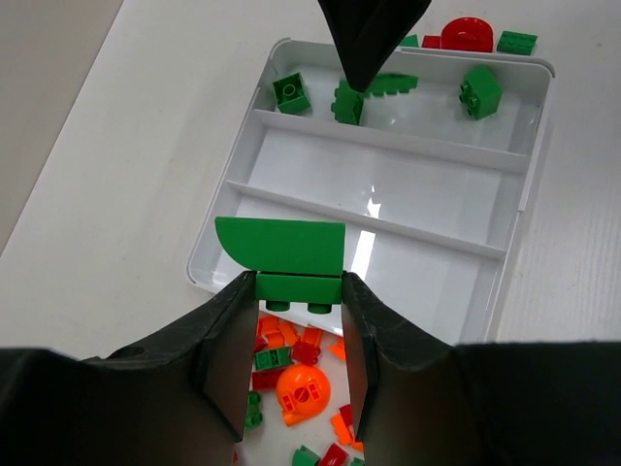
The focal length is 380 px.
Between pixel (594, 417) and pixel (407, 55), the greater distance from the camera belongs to pixel (407, 55).
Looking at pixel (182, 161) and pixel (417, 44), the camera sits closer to pixel (417, 44).
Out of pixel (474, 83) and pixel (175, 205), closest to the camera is pixel (474, 83).
